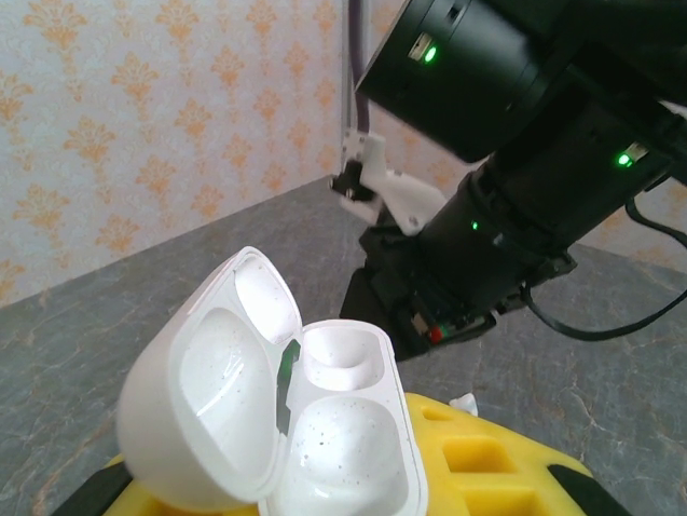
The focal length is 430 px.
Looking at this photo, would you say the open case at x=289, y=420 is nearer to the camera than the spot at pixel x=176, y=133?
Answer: Yes.
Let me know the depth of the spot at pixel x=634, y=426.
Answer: I'd estimate 349 millimeters.
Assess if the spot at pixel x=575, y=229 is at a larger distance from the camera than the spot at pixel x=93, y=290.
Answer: No.
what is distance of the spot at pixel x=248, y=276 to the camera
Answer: 84 millimeters from the camera.
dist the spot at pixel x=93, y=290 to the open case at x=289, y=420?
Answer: It's about 527 millimeters.
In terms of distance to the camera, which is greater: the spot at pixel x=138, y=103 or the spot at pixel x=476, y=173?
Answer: I think the spot at pixel x=138, y=103.
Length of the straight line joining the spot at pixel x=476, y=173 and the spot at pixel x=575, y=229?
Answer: My estimate is 53 millimeters.
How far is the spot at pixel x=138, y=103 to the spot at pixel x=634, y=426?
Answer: 624 millimeters
